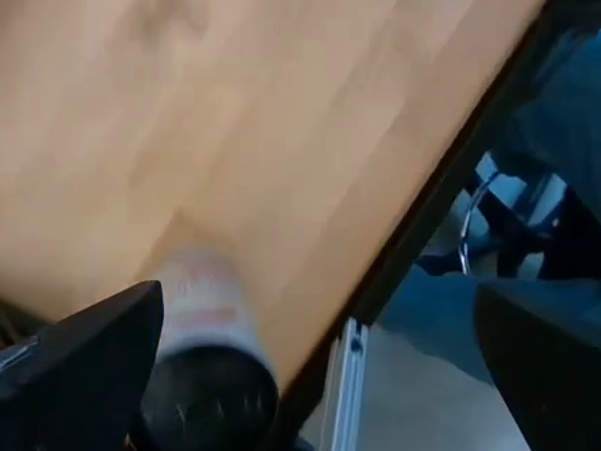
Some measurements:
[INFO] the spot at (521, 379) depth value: 9.0 centimeters.
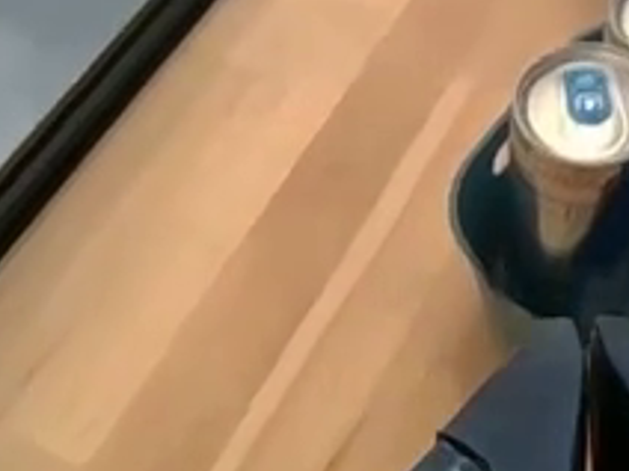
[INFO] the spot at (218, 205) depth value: 48.3 centimeters.
